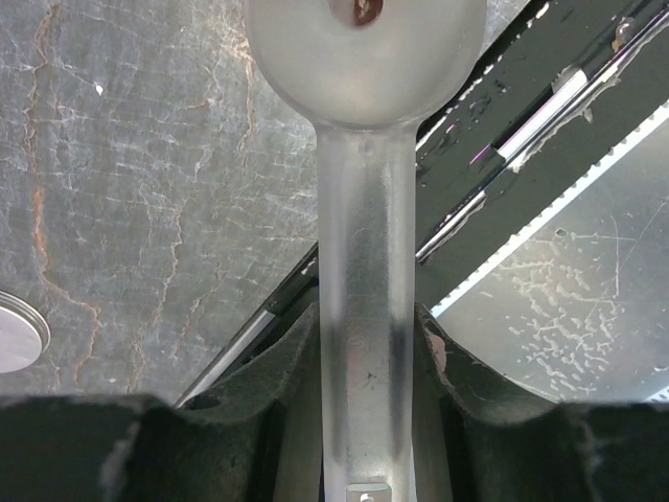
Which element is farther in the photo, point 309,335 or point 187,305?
point 187,305

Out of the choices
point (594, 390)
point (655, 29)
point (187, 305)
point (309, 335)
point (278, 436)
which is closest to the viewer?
point (278, 436)

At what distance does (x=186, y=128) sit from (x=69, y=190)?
87 mm

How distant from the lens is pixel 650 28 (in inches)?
9.96

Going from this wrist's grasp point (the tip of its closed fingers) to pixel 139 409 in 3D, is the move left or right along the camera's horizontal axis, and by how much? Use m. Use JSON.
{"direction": "left", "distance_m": 0.026}

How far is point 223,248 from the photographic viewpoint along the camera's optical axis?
1.088ft

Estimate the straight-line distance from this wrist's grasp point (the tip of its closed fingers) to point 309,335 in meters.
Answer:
0.04

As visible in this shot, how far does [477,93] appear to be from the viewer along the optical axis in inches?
10.77

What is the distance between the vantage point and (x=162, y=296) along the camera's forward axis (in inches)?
13.98

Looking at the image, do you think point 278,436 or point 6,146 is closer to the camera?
point 278,436

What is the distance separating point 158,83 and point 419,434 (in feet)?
0.79

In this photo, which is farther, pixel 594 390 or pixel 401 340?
pixel 594 390

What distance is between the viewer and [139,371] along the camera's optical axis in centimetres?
40.5

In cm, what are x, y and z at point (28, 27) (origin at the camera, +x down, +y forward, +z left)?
(-11.1, 23.8, 15.2)

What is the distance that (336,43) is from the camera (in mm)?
95

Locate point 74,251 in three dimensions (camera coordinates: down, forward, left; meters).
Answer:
(0.000, 0.323, 0.176)

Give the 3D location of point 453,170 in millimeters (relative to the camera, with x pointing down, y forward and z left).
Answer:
(-55, 305, -82)

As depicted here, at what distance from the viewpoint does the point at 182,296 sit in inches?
14.04

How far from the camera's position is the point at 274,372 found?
0.288ft

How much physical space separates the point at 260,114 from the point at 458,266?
18.9 cm

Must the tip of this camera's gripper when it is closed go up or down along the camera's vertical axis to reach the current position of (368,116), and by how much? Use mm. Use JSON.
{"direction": "up", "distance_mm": 49}

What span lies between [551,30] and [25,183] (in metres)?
0.33

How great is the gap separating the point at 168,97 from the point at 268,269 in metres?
0.14

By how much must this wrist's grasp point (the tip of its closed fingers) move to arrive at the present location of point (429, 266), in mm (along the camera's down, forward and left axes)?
(-7, 203, -64)

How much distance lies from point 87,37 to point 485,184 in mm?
252

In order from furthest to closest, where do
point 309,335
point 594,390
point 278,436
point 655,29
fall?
point 594,390 > point 655,29 > point 309,335 > point 278,436

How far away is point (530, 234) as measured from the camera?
343mm
